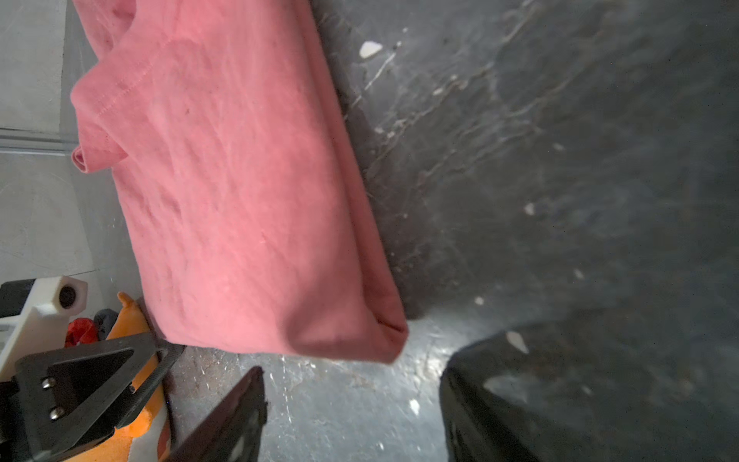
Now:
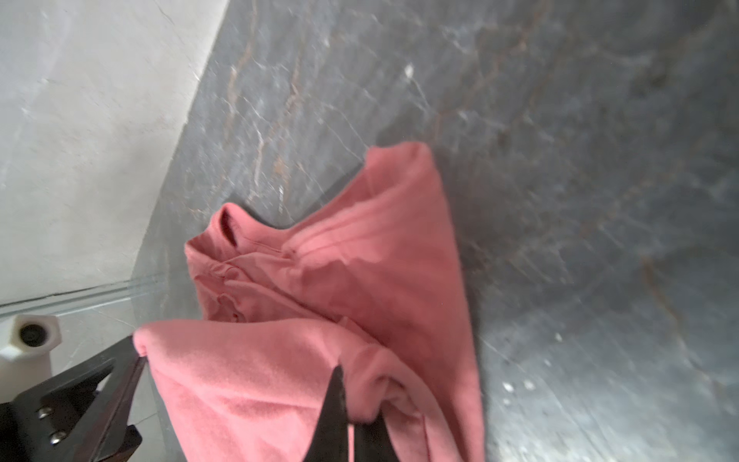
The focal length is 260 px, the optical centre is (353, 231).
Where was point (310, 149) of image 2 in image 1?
out of view
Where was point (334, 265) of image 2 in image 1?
out of view
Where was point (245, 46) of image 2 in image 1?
out of view
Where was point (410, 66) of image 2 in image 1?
out of view
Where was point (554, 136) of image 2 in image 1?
out of view
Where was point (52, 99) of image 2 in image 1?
out of view
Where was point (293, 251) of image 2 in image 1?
out of view
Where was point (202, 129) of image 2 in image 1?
out of view
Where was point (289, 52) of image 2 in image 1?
out of view
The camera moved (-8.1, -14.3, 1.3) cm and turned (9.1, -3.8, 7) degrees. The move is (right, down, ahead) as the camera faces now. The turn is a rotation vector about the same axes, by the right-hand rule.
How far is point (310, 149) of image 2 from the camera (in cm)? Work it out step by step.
Match in image 1: out of view, so can't triangulate
Depth by eye ≈ 16.2 cm
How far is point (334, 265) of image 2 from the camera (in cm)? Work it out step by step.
Match in image 1: out of view, so can't triangulate
Depth by eye ≈ 14.9 cm
